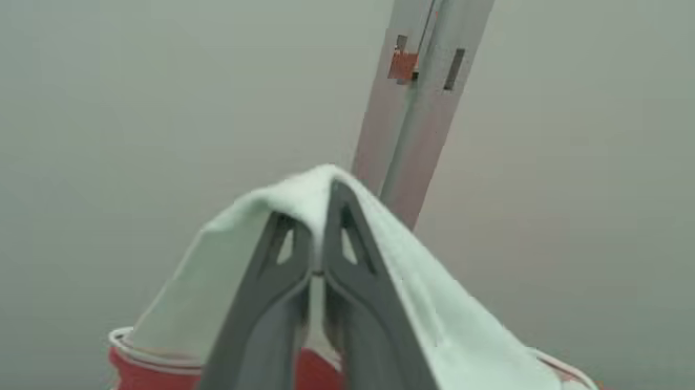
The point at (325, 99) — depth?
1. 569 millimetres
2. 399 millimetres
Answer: 2.
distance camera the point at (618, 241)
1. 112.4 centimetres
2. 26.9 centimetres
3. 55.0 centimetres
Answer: 3.
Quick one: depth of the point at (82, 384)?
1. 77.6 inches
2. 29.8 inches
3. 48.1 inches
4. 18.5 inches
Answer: 4.
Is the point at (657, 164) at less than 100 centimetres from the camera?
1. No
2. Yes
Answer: 2.
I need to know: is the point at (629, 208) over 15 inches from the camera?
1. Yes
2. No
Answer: 1.
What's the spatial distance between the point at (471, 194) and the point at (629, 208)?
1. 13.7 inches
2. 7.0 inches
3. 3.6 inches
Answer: 2.
